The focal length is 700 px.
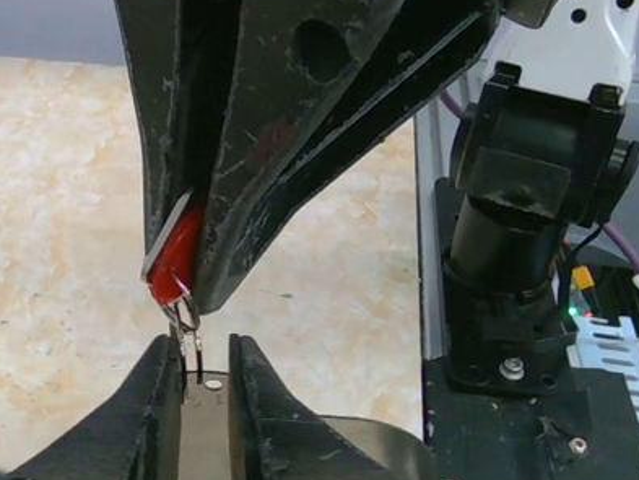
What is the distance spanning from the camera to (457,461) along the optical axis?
1.255ft

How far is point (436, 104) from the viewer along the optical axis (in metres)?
0.66

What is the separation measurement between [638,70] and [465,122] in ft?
1.31

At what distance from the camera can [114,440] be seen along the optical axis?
88mm

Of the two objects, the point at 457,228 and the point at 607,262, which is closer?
the point at 457,228

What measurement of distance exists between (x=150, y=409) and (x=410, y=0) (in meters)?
0.07

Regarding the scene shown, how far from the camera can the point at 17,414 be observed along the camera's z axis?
14.56 inches

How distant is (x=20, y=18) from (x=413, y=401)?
1.863ft

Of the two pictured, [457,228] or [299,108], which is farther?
[457,228]

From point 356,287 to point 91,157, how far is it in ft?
0.81

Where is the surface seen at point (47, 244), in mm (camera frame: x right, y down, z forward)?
(-192, 3, 476)

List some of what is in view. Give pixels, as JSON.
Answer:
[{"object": "keyring", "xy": [181, 329]}]

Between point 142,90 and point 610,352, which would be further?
point 610,352

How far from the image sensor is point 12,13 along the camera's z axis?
0.70 metres

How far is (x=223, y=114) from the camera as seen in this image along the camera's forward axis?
11.0 centimetres

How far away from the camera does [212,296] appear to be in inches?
5.44

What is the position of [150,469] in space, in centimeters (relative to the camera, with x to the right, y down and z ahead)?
(-2.1, 2.8, 8.3)

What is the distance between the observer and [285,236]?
0.51 meters
